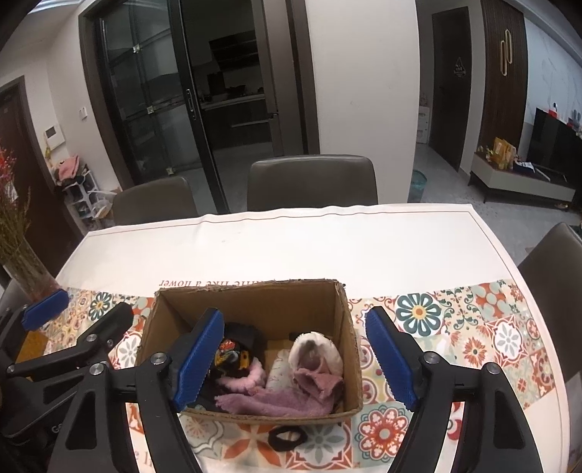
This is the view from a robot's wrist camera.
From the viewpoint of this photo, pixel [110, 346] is 93 mm away.
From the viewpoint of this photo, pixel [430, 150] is 2844 mm away.
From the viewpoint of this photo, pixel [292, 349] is 247 mm away.
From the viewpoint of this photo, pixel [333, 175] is 644 mm away.
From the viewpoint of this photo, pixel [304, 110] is 1192 mm away.
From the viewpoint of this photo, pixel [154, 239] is 634 mm away.
